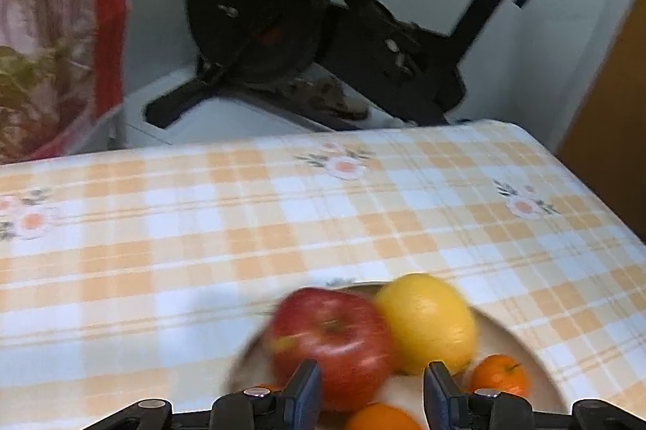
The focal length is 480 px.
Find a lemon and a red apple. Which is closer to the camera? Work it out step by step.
Lemon: at (429, 322), depth ≈ 25.0 cm
Red apple: at (336, 338), depth ≈ 21.9 cm
Depths: 21.9 < 25.0
Closer: red apple
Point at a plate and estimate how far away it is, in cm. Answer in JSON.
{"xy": [534, 370], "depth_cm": 27.5}
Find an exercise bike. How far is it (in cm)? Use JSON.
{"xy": [316, 18], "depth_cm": 109.1}
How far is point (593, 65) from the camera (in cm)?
113.6
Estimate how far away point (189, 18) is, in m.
1.221
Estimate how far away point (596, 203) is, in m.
0.486
